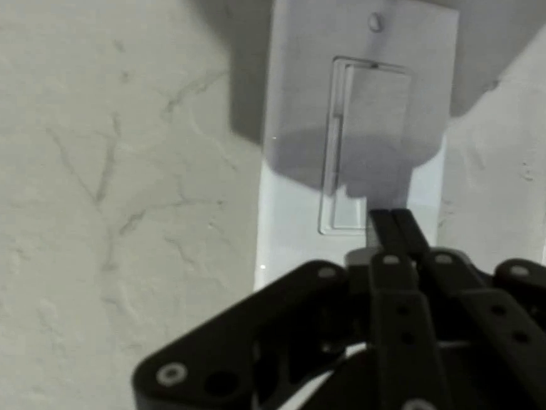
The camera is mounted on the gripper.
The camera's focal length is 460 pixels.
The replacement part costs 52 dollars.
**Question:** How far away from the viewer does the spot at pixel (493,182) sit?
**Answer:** Approximately 8.1 inches.

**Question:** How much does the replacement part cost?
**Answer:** The replacement part costs 52 dollars.

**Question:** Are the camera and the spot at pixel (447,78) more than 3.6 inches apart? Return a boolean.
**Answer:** True

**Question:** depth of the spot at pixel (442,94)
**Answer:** Approximately 7.5 inches.

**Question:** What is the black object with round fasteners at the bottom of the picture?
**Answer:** A robot gripper

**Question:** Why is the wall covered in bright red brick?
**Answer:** The wall isn't red brick; it is a pale, off-white surface with a rough texture.

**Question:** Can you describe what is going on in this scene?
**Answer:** A black gripper is reaching up to a white rocker light switch on a pale, textured wall. A shadow falls across the upper part of the switch plate and the wall around it.

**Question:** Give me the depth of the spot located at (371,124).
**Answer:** Approximately 7.1 inches.

